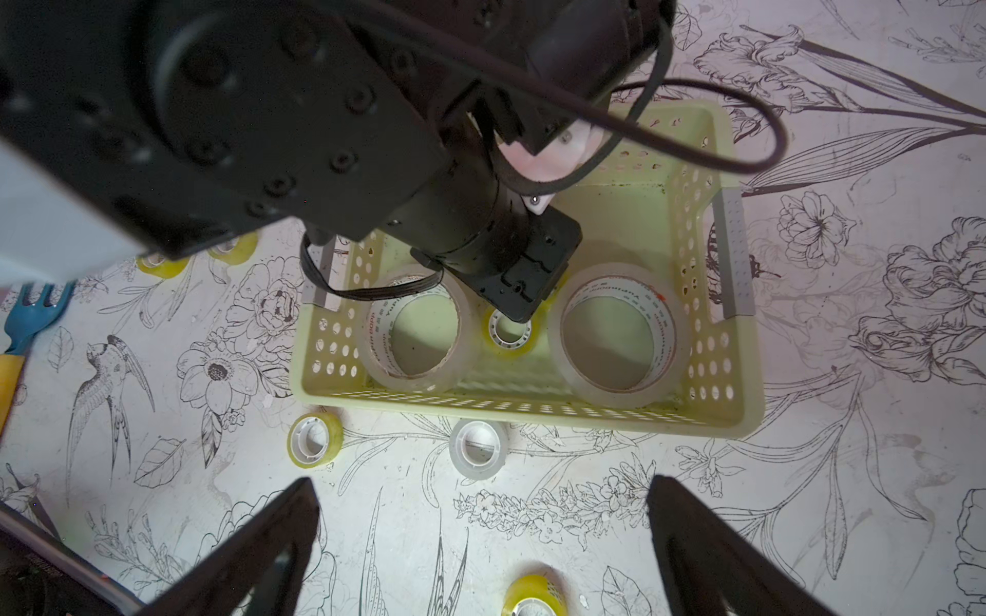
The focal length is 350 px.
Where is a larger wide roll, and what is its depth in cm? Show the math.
Pixel: (621, 281)
Edges: (551, 346), (686, 325)
Apparent size = √((686 - 551)² + (346 - 325)²) = 137 px
Real size ≈ 9.5 cm
Depth = focal length × real size / apparent size = 350 × 9.5 / 137 = 24.3 cm
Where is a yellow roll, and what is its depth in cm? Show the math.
Pixel: (532, 593)
Edges: (506, 595), (561, 595)
Apparent size = 561 - 506 = 55 px
Real size ≈ 3.9 cm
Depth = focal length × real size / apparent size = 350 × 3.9 / 55 = 24.8 cm
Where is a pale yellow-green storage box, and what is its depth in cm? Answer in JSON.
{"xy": [638, 204], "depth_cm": 31.8}
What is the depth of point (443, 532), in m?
0.280
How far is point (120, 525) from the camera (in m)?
0.326
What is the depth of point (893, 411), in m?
0.250
